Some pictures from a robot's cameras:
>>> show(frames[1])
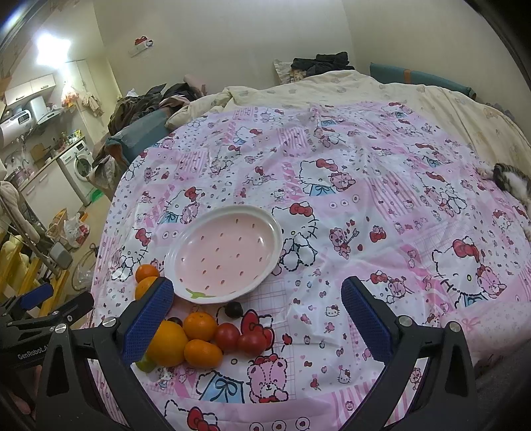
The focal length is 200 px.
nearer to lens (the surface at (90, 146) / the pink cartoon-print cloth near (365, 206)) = pink cartoon-print cloth near (365, 206)
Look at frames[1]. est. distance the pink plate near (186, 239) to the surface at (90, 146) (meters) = 3.04
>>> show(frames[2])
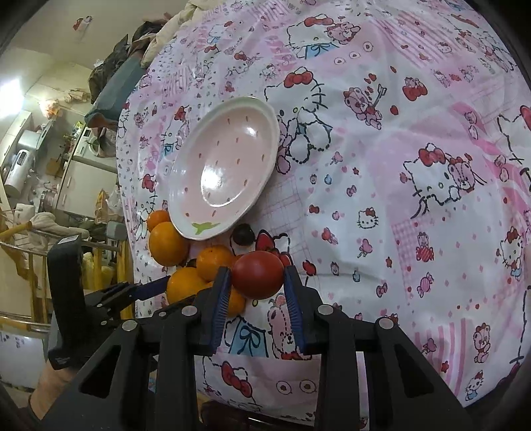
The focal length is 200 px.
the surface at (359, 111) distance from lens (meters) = 0.17
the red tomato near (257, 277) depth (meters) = 0.11
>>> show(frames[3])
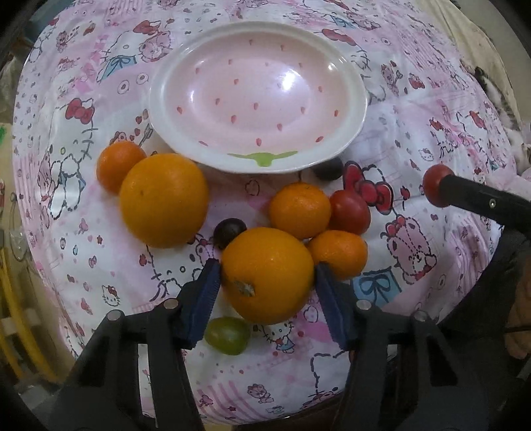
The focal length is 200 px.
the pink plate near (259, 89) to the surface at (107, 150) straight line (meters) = 0.15
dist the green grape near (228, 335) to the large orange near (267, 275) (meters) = 0.06
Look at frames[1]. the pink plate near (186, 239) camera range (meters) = 0.36
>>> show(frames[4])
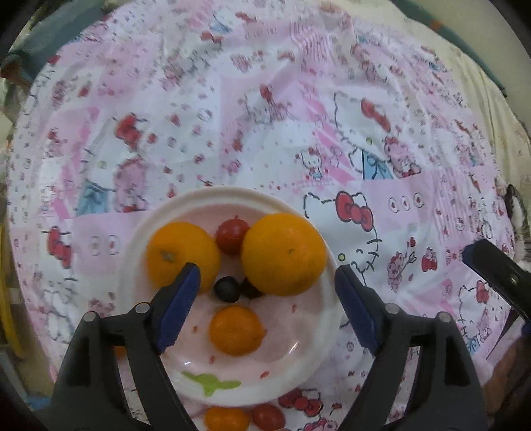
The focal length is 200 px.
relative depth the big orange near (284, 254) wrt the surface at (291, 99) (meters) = -0.10
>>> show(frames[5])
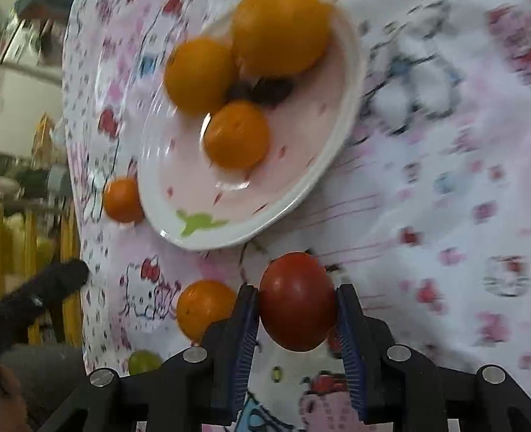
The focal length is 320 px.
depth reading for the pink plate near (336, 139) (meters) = 0.14
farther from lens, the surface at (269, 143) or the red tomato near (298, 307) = surface at (269, 143)
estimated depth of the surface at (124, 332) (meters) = 0.26
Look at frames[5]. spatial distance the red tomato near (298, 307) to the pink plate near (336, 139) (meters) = 0.08
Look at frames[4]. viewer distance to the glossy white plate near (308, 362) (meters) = 0.14
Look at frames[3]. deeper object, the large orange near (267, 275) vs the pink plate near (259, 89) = pink plate
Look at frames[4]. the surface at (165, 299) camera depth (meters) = 0.08
